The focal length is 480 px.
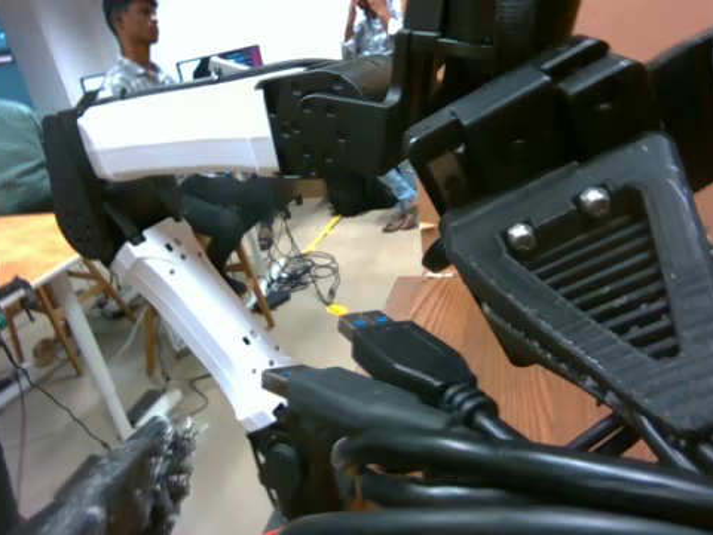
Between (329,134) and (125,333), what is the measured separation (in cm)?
259.5

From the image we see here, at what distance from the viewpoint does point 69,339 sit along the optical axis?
7.640 ft

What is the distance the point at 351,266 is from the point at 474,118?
2.957m

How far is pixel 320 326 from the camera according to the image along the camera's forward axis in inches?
97.70

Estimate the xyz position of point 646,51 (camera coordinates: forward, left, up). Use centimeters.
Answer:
(73.7, -42.0, 31.4)

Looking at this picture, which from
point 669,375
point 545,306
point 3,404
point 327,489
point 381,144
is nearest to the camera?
point 669,375

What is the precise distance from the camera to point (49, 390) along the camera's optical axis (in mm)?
2146

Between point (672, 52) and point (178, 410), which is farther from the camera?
point (178, 410)

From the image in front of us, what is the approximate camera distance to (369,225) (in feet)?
12.189

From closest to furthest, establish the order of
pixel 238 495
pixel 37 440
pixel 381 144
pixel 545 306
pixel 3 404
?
pixel 545 306
pixel 381 144
pixel 238 495
pixel 37 440
pixel 3 404

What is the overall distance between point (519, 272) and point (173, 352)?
254.4cm

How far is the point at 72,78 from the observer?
383.1 cm

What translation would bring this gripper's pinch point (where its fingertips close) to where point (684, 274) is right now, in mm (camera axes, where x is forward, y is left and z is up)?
(25, -85, 33)

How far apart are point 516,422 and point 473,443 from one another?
0.569 meters

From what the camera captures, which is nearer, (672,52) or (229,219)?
(672,52)

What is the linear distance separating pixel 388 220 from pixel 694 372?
142.42 inches

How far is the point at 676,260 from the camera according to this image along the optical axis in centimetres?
12.2

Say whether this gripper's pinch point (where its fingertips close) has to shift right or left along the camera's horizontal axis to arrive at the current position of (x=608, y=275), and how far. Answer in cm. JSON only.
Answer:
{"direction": "right", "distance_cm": 7.4}

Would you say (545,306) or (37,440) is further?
(37,440)

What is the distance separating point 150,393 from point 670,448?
2.218 metres

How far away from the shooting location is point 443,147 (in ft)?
0.519

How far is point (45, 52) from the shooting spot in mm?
3719

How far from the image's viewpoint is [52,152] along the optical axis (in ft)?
1.188

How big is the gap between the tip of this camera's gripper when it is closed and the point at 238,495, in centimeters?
176.1

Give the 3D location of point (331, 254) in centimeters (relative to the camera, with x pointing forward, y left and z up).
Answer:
(328.4, 17.1, 8.6)

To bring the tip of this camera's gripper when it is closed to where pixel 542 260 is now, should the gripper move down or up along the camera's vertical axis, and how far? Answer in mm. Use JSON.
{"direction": "up", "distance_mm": 36}

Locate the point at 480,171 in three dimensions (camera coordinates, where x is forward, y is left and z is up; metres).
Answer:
(0.159, -0.039, 0.031)
